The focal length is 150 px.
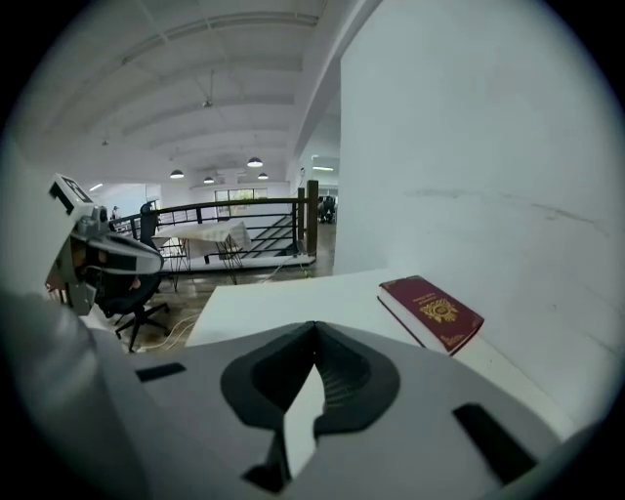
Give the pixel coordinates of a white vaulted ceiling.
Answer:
(215, 88)

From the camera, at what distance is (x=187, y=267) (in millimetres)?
1849

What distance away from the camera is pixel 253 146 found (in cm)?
418.4

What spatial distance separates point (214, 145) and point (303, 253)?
16.503 ft

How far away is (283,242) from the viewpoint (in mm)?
2724

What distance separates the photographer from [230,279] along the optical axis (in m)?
1.896

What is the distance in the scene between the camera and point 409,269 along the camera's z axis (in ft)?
1.443

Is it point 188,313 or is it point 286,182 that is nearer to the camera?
point 188,313

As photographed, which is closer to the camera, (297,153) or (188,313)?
(188,313)

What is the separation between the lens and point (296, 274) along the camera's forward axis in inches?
83.56

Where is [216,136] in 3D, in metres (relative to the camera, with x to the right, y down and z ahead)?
(-3.294, -3.792, 3.631)

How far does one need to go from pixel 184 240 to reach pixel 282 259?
1479mm

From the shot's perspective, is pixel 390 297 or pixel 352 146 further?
pixel 352 146

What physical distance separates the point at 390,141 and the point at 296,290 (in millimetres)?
632

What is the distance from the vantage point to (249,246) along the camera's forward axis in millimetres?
1781

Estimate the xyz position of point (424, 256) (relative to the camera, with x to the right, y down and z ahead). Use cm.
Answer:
(32.6, 1.9, 38.3)

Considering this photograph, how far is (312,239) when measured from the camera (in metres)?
2.351

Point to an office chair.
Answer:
(136,328)

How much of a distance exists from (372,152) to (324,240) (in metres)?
3.357
